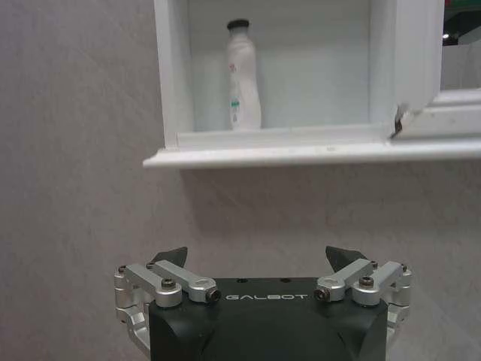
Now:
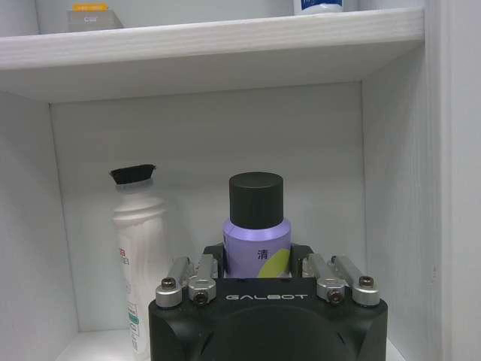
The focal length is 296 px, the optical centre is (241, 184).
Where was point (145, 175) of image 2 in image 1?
[245, 25]
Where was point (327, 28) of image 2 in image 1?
out of view
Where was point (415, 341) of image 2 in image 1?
[386, 103]
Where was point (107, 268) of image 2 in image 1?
[212, 97]
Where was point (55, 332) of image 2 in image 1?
[189, 122]
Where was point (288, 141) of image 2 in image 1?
[322, 17]
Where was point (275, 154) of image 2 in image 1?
[314, 26]
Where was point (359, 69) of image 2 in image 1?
out of view
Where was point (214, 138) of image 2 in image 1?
[278, 17]
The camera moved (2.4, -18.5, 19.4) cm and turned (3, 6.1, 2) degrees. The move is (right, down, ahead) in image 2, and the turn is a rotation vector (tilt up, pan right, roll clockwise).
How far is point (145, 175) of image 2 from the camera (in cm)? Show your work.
Match in image 1: (245, 25)
Lens distortion: small
Without the rotation = (245, 25) rotated by (-3, -6.1, -2) degrees = (209, 44)
Parallax in y = 44 - 175 = -131 px
Pixels from centre = 44 - 184 = -140 px
Depth = (focal length * move down - pixels from centre * move ahead) / parallax = (296 * (-18.5) - (-140) * 19.4) / (-131) = (-5476 - (-2716)) / (-131) = -2760 / (-131) = 21.1 cm
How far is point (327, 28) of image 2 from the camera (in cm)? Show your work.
Match in image 1: out of view, so can't triangulate
Estimated depth ≈ 15.4 cm
